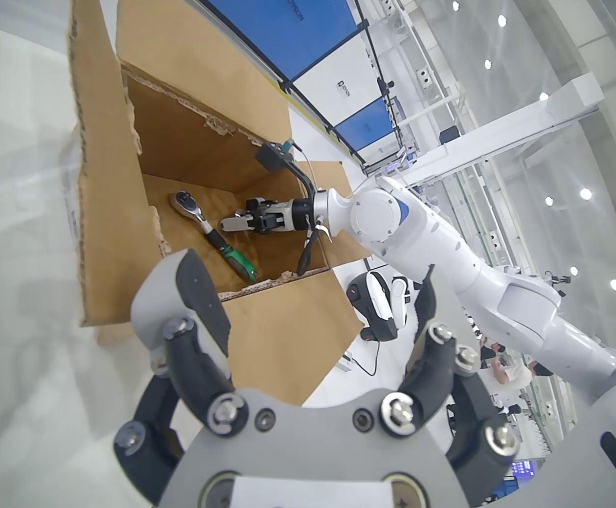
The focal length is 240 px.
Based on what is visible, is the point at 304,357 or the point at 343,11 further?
the point at 343,11

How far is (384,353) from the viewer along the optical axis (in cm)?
279.9

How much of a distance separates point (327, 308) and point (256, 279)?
174 millimetres

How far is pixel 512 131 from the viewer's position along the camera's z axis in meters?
5.151

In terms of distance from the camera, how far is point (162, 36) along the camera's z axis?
22.5 cm

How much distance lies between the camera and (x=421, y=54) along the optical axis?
5.349 metres

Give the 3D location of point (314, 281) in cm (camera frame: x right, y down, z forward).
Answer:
(1.1, 4.3, 36.6)

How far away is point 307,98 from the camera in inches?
121.90

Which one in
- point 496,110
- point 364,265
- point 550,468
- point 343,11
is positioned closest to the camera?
point 550,468

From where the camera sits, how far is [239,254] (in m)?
0.440

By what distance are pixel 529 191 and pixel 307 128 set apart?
674.9 cm

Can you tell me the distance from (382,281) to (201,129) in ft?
8.235

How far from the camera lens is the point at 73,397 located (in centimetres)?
22.0

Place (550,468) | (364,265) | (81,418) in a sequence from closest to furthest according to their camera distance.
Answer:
(81,418) → (550,468) → (364,265)

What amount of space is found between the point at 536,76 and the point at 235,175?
7.679m

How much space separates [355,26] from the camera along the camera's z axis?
2265 mm

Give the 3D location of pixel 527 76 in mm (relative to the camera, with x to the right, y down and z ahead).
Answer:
(5000, -4083, 4661)

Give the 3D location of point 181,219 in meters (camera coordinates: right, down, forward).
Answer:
(-0.206, -0.056, 0.383)

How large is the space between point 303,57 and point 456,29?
5884mm

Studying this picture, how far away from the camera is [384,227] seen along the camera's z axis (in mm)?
339

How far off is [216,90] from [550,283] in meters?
2.191

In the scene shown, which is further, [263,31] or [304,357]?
[263,31]

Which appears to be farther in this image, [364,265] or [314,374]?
[364,265]
